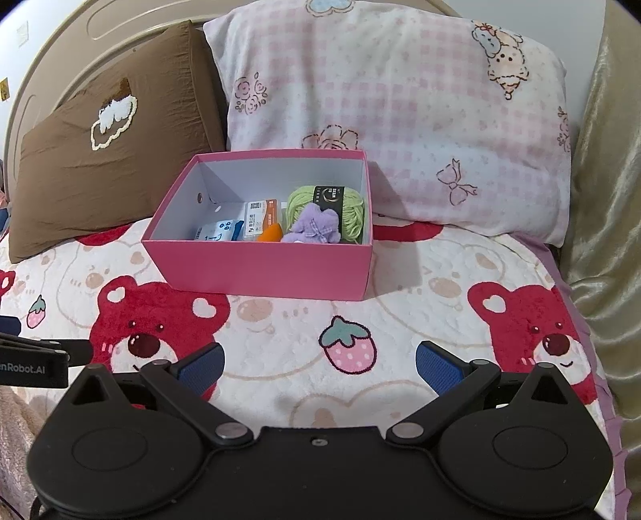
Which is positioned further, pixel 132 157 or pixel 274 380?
pixel 132 157

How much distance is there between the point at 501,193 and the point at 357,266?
293mm

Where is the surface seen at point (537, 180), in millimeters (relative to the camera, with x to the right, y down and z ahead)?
(373, -164, 388)

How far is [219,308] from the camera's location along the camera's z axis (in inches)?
15.40

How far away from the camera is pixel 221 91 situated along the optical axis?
0.461m

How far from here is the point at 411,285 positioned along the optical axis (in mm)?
404

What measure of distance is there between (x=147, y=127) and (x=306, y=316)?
43.1 centimetres

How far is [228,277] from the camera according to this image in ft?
1.224

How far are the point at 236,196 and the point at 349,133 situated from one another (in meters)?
0.230

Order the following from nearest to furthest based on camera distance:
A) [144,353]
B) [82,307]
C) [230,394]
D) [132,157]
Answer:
[230,394] < [144,353] < [82,307] < [132,157]

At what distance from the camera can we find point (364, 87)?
39.1 cm

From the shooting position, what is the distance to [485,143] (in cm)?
39.1

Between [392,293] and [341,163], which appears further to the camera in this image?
[341,163]

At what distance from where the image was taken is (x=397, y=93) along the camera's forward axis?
38.6cm

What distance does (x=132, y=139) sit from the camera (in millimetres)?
426

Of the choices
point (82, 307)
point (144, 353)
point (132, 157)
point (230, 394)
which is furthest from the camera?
point (132, 157)

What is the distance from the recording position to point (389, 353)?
34.0 centimetres

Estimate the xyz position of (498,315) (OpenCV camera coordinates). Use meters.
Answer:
(0.251, 0.053, 0.360)

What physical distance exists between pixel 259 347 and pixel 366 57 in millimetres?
447

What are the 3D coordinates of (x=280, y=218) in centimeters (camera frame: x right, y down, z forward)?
(-5.8, -9.0, 45.1)

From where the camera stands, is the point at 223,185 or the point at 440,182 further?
the point at 223,185

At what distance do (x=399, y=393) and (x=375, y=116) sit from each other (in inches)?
15.64

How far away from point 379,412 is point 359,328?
0.363ft
